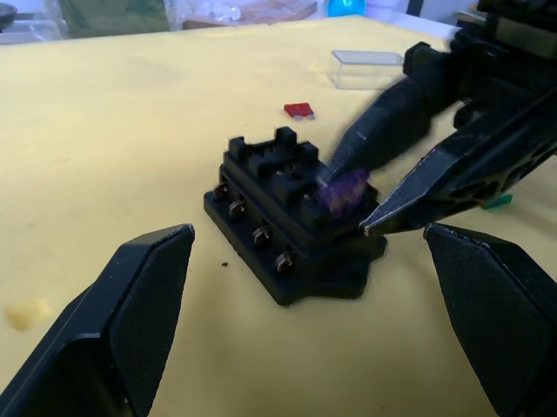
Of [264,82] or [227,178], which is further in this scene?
[264,82]

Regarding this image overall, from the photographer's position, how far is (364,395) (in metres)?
0.09

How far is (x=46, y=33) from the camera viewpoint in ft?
1.60

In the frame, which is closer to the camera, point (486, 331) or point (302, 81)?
point (486, 331)

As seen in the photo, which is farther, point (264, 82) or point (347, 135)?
point (264, 82)

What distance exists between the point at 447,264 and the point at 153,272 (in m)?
0.07

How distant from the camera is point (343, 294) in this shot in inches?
4.74

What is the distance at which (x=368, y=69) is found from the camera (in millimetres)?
310

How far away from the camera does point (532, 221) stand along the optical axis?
161mm

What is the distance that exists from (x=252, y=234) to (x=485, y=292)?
0.08 meters

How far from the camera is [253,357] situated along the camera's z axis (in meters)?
0.10

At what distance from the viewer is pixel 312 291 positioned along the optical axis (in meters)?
0.12

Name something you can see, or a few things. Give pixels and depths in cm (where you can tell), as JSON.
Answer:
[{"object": "purple fuse", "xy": [344, 188], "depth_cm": 11.3}, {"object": "green fuse", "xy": [497, 202]}]

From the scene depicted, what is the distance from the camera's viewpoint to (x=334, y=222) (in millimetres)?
117

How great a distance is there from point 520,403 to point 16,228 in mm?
182

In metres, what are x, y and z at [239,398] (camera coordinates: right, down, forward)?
(-0.010, 0.052, 0.089)

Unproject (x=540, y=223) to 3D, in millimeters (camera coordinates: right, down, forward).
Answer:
(128, 9, 160)

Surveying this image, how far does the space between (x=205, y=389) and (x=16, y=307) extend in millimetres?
76
